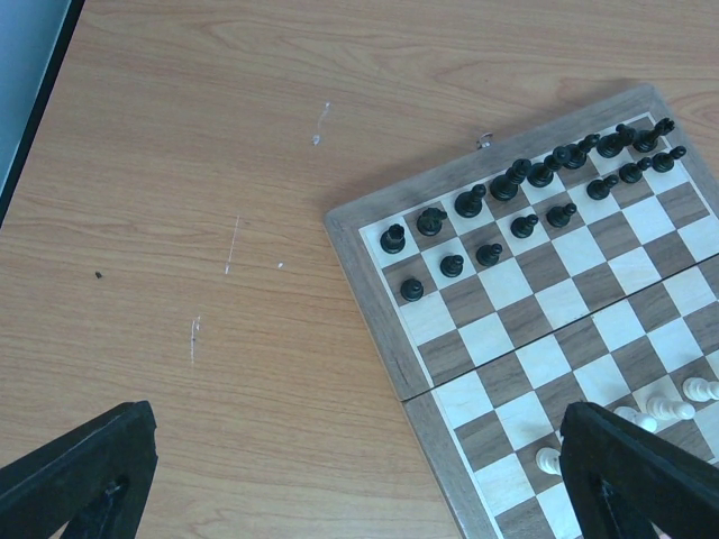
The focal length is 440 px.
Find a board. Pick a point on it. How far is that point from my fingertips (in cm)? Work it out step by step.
Where the fingertips would meet: pixel (358, 429), depth ≈ 9.5 cm
Board: pixel (625, 241), depth ≈ 32.0 cm
Forward = object depth - fingertip depth = 32.0 - 9.5 = 22.5 cm
Right of the fingertips ≈ 19.8 cm
Down from the fingertips ≈ -5.6 cm
Distance = √(forward² + right² + down²) = √(22.5² + 19.8² + (-5.6)²) = 30.5 cm
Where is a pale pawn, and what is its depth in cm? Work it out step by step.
Pixel: (663, 409)
Opposite edges: (646, 408), (693, 408)
Size in the image = 693 - 646 = 47 px
Real size ≈ 3.1 cm
Distance = focal length × real size / size in the image = 440 × 3.1 / 47 = 29.0 cm
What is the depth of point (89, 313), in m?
0.321
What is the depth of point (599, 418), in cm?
8.2
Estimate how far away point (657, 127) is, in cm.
31.4
